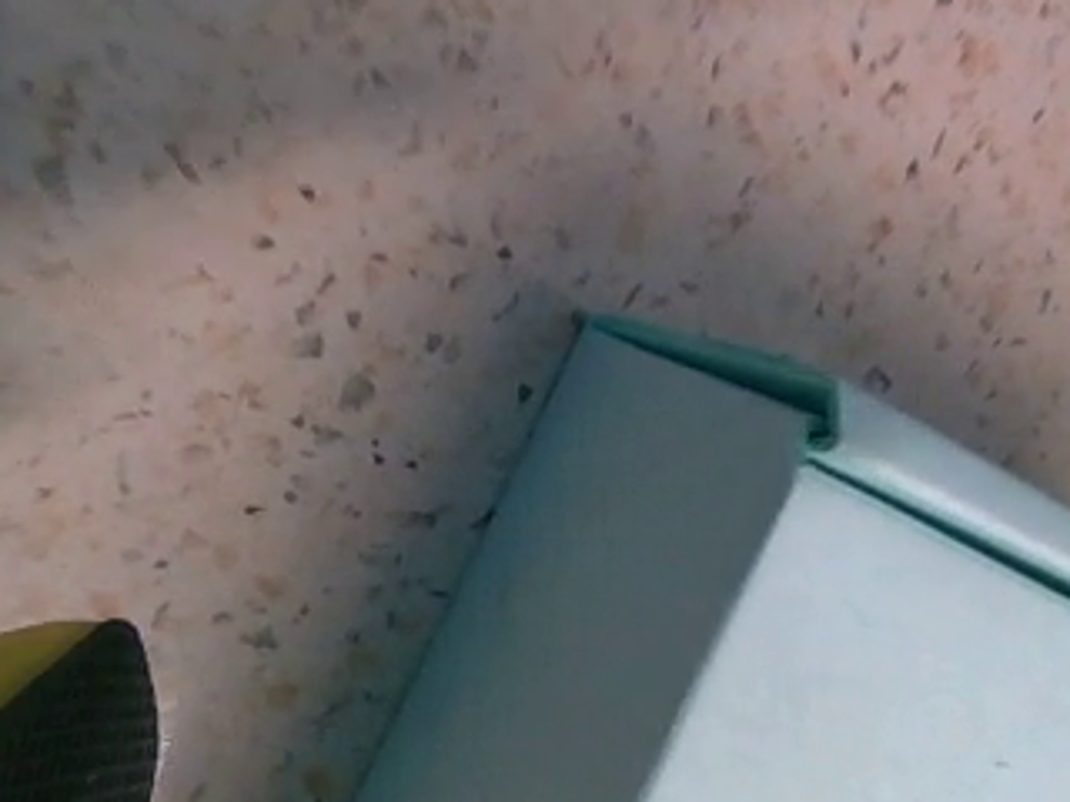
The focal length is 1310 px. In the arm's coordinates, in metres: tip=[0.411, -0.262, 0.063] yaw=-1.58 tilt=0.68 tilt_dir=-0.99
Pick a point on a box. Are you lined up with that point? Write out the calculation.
Box: pixel (770, 726)
Spot straight below the gripper: (388, 502)
Offset right in the image ≈ 0.016 m
Offset up in the image ≈ -0.010 m
Image right, in the arm's axes = (cos(yaw), sin(yaw)) = (cos(-1.58), sin(-1.58)) = (-0.009, -1.000)
Image up, in the arm's axes = (-sin(yaw), cos(yaw)) = (1.000, -0.009)
Move = offset right × image right + offset up × image up = 0.016 × (-0.009, -1.000) + (-0.010) × (1.000, -0.009) = (-0.010, -0.016) m
New position = tip + move = (0.411, -0.262) + (-0.010, -0.016) = (0.401, -0.278) m
Length of the move = √((-0.010)² + (-0.016)²) = 0.019 m
Lined up (within 0.02 m)? 0.019 < 0.02, so yes
